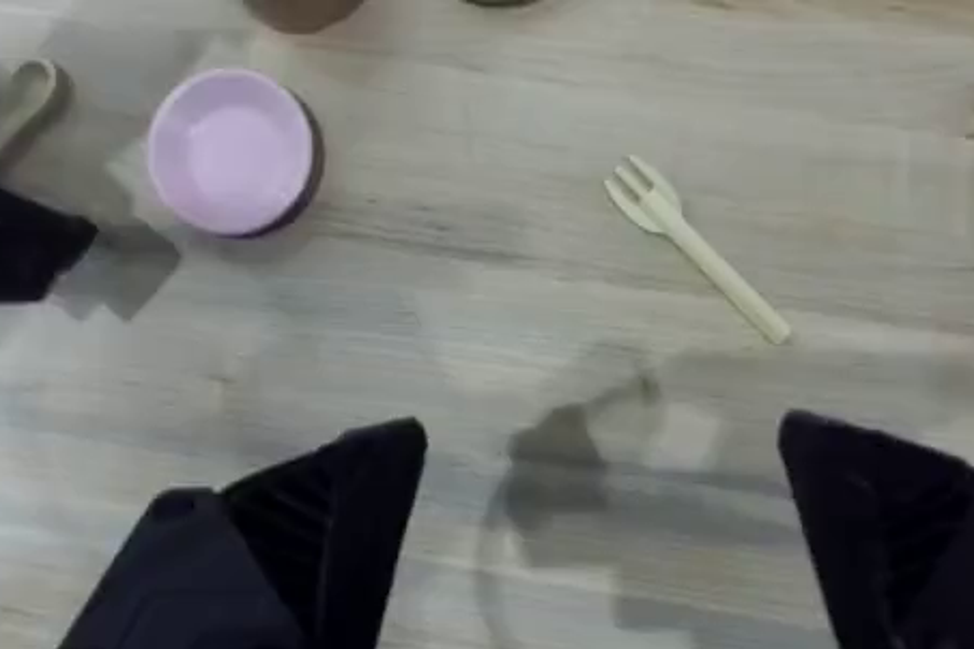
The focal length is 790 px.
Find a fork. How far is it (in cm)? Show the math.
Position in the image: (641, 192)
Edges: (616, 168), (786, 338)
Span in pixels = √((786 − 616)² + (338 − 168)²) = 240 px
True span ≈ 11.2 cm
Depth = focal length × true span ÷ span in pixels = 790 × 11.2 ÷ 240 = 36.9 cm
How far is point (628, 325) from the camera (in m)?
0.371
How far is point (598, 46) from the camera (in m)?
0.373
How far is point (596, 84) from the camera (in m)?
0.373
